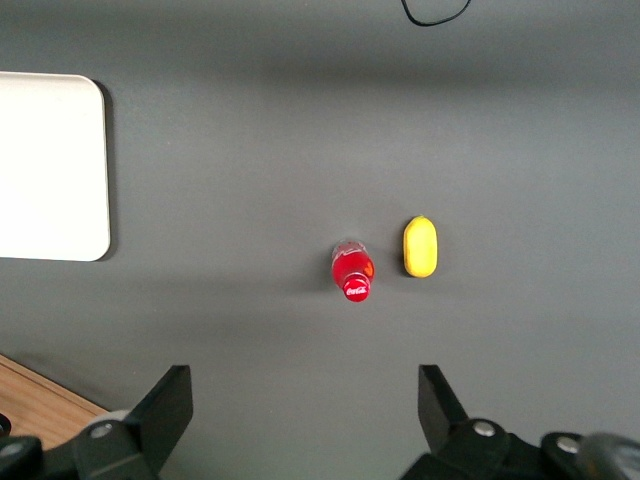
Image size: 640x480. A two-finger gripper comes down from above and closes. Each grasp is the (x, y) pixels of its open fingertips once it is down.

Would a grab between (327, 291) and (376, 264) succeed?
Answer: Yes

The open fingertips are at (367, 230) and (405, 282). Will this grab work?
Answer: No

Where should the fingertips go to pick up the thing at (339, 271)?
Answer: [[328, 283], [375, 270]]

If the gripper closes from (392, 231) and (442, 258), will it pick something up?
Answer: Yes

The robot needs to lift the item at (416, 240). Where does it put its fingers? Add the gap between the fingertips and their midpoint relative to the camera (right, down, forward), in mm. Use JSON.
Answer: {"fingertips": [[395, 246], [438, 243]], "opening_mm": 62, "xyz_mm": [134, 7, 561]}

